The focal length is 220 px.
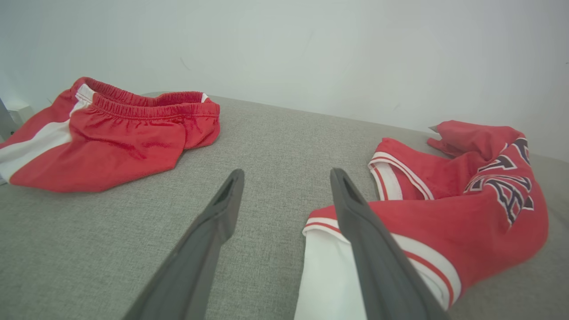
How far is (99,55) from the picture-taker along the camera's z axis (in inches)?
22.09

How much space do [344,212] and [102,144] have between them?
257 millimetres

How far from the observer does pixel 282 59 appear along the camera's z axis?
1.773 ft

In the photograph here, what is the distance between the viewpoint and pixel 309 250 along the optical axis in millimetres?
179

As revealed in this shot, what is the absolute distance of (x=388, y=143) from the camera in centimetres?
27.9

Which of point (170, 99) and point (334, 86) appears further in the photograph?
point (334, 86)

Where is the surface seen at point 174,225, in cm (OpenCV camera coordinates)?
(-9.7, 4.9, 18.6)

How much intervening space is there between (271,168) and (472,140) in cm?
24.5

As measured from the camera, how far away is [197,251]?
2.66 inches

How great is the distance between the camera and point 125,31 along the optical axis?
1.725ft

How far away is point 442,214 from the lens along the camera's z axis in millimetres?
157

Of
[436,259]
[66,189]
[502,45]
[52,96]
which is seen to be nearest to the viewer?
[436,259]

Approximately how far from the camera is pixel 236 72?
1.857ft

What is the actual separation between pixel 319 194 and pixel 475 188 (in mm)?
146

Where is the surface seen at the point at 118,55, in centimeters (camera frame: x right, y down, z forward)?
(-45.4, -31.5, 56.0)

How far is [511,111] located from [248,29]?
2.446 feet

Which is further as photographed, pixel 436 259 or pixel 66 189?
pixel 66 189

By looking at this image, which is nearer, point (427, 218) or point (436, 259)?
point (436, 259)

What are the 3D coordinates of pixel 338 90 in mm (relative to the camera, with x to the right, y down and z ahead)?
(148, -216, 571)

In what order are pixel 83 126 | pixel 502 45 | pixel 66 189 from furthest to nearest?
pixel 502 45, pixel 83 126, pixel 66 189

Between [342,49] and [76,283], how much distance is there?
609mm

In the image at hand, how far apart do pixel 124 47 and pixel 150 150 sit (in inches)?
20.53

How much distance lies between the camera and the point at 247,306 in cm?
15.1
